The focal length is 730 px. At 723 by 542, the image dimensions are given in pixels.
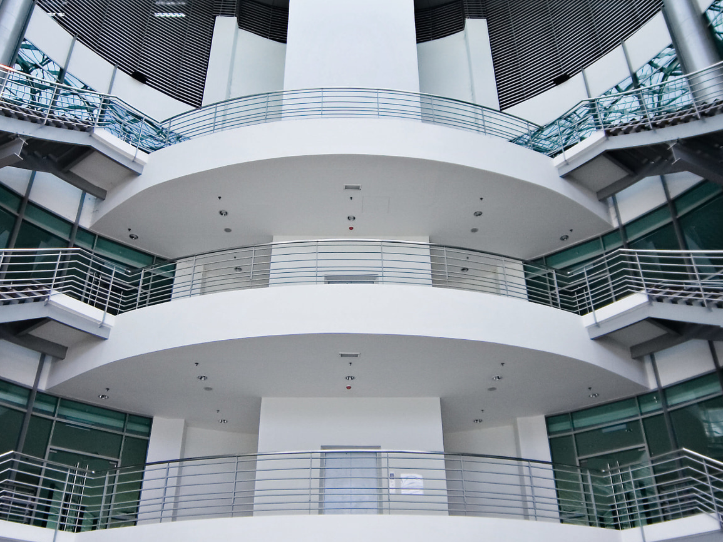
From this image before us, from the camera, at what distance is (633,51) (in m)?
19.6

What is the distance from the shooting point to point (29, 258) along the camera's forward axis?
16.4 meters

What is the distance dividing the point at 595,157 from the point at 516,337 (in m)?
5.20

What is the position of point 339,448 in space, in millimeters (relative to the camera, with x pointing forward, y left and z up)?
(15348, 468, -3801)

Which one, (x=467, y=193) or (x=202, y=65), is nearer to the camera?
(x=467, y=193)

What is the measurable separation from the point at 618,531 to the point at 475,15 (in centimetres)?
1748

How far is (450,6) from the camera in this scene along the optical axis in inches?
1007

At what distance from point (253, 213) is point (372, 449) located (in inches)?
249

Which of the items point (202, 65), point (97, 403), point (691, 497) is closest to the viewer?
point (691, 497)

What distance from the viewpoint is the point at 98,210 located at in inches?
691

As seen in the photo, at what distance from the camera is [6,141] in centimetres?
1503

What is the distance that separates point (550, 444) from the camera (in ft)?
54.5

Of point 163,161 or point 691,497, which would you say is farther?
point 163,161

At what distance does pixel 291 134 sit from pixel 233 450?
7.39 meters

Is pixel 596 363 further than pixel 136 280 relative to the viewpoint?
No

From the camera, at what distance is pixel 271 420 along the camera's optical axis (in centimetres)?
1562

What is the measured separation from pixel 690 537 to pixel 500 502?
432cm

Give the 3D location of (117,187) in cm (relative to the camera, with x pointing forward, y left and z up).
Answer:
(1744, 576, 194)

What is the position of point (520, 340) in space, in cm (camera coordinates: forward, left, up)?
(1420, -309, -139)

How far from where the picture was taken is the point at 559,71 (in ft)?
70.6

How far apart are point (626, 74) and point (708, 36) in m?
2.33

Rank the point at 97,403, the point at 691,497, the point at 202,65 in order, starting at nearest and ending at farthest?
the point at 691,497
the point at 97,403
the point at 202,65

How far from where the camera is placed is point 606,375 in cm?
1499
